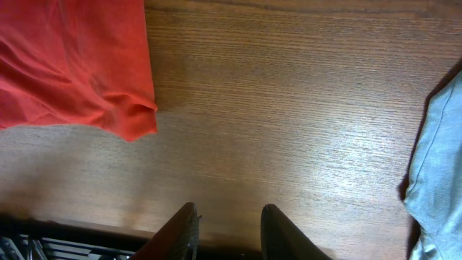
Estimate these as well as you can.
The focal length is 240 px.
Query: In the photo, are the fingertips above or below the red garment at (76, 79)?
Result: The fingertips appear below the red garment at (76, 79) in the photo.
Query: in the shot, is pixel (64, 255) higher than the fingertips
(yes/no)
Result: No.
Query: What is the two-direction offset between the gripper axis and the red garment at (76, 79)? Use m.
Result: Move the gripper 0.151 m to the left and 0.021 m up.
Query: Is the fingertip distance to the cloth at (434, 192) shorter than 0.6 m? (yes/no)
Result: Yes
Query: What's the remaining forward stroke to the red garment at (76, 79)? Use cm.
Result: 15.5 cm or so.
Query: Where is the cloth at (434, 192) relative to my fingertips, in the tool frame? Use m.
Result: The TCP reaches the cloth at (434, 192) after a tool-frame translation of 0.201 m to the right, 0.080 m down and 0.112 m forward.
